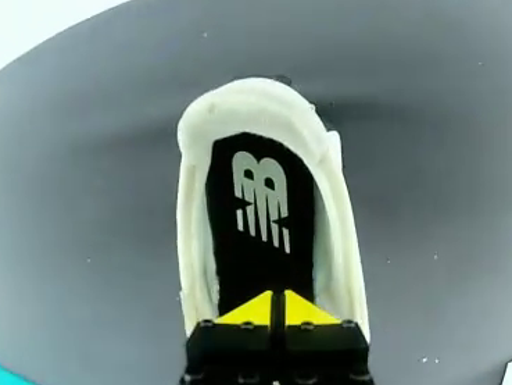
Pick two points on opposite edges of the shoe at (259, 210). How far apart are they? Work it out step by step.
Actual span ≈ 7.1 cm
Endpoints: (177, 215), (350, 205)
Span in pixels = √((350 − 177)² + (215 − 205)²) = 173 px
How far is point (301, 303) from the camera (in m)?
0.100
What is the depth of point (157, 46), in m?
0.198
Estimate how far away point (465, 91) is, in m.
0.189
